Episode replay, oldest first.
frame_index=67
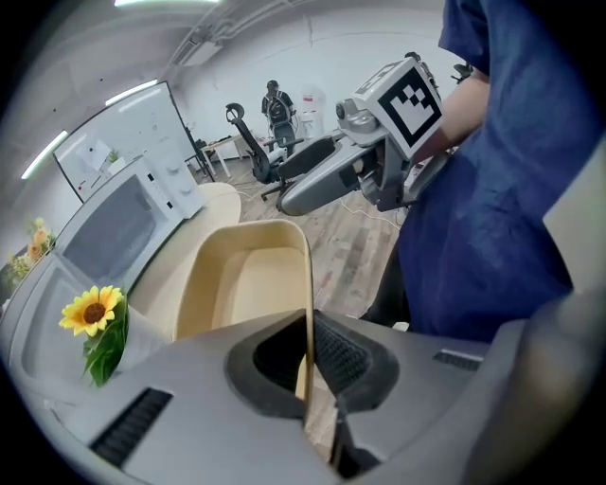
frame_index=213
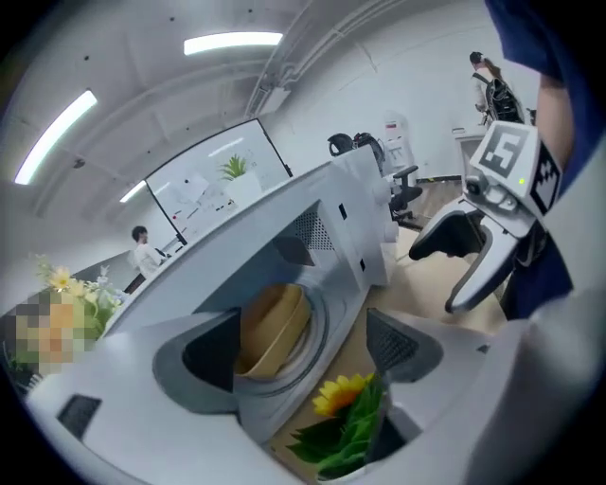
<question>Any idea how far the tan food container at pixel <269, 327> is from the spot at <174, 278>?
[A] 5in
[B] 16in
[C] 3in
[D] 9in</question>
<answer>D</answer>
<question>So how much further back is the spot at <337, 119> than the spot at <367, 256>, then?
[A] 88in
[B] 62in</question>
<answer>A</answer>
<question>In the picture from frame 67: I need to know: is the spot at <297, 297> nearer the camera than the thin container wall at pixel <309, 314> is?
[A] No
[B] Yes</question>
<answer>A</answer>
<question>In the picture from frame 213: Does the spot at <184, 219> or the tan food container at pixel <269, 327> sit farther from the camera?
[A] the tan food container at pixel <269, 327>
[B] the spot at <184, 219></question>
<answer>B</answer>
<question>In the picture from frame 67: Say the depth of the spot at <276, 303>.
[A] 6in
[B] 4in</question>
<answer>A</answer>
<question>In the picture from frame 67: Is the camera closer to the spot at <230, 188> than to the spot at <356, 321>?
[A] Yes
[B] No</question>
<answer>B</answer>
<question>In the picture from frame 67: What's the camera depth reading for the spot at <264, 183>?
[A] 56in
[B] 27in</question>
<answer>A</answer>
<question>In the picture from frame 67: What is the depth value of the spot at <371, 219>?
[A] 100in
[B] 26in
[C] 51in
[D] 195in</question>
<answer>C</answer>
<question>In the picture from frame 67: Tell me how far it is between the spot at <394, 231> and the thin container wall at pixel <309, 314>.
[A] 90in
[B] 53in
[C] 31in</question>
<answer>B</answer>
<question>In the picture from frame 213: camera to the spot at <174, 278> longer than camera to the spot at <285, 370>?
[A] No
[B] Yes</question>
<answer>A</answer>
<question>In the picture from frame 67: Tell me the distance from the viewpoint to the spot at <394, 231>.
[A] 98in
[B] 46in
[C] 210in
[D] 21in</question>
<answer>B</answer>
